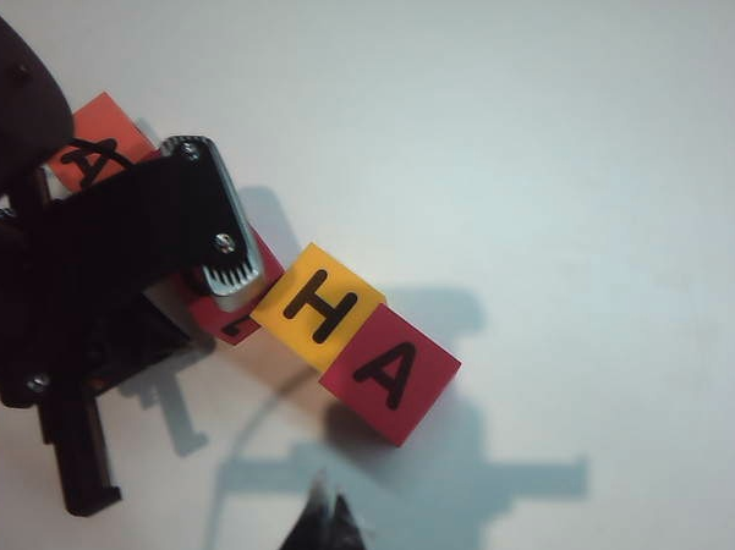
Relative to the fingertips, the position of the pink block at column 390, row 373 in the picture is higher.
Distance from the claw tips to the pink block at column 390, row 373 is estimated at 0.175 meters.
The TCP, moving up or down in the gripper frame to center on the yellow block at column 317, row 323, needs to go 0.077 meters down.
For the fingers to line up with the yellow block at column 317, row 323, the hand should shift 0.027 meters left.
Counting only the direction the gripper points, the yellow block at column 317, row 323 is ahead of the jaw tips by 0.166 meters.
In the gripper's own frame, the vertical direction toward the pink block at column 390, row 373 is down.
